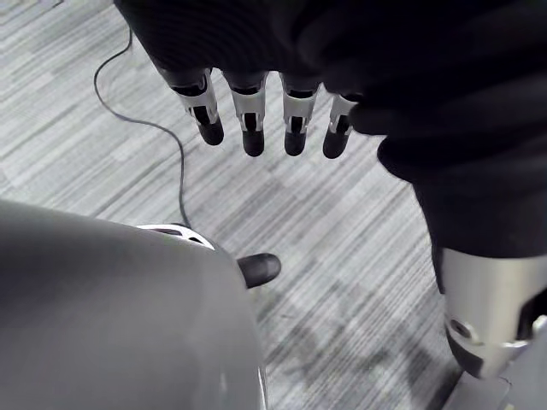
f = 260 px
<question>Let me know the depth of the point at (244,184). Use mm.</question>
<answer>623</answer>
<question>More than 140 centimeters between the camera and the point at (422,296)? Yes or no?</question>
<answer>No</answer>
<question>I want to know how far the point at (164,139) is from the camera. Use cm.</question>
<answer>65.4</answer>
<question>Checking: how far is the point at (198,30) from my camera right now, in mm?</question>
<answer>70</answer>
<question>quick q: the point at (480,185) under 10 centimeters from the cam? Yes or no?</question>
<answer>Yes</answer>
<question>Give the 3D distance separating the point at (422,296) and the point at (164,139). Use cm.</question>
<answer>71.2</answer>
